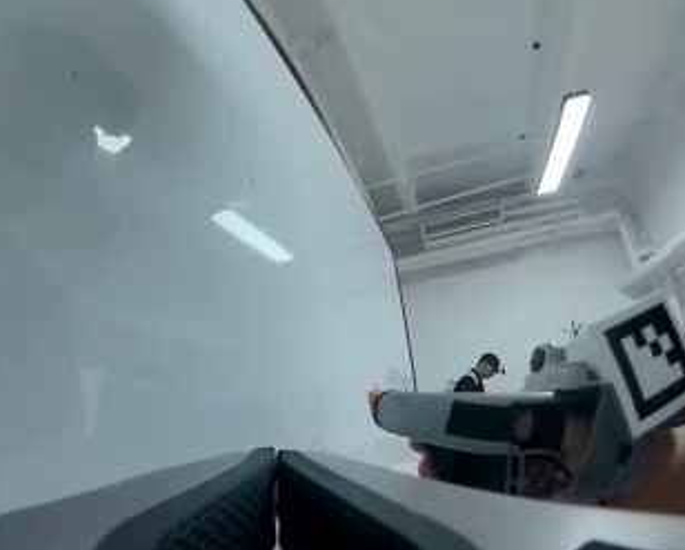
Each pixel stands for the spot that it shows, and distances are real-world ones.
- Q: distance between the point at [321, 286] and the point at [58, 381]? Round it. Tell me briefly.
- roughly 25 centimeters
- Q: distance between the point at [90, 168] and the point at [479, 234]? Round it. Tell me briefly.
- roughly 434 centimeters
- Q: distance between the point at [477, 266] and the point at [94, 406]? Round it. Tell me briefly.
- roughly 467 centimeters
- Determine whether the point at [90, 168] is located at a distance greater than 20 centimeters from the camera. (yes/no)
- no
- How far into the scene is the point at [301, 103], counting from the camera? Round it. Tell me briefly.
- 41 centimeters, roughly.
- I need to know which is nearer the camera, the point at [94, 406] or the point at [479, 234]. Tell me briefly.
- I'd say the point at [94, 406].
